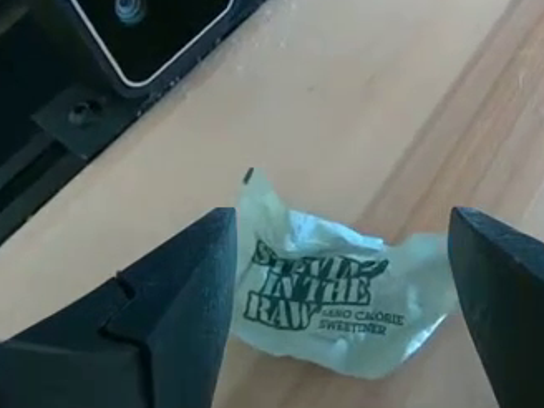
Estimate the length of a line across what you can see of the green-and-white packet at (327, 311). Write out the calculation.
Actual span ≈ 2.9 cm
Edge pixels: (310, 362), (355, 230)
Span in pixels = √((355 − 310)² + (362 − 230)²) = 139 px
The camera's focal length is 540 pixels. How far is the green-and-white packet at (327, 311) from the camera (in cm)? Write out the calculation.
Depth = focal length × actual span ÷ span in pixels = 540 × 2.9 ÷ 139 = 11.3 cm
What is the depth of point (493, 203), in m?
0.124
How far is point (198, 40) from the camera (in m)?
0.148
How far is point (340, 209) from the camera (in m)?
0.127
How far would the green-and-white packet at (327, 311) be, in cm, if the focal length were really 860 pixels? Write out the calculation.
Depth = focal length × actual span ÷ span in pixels = 860 × 2.9 ÷ 139 = 17.9 cm
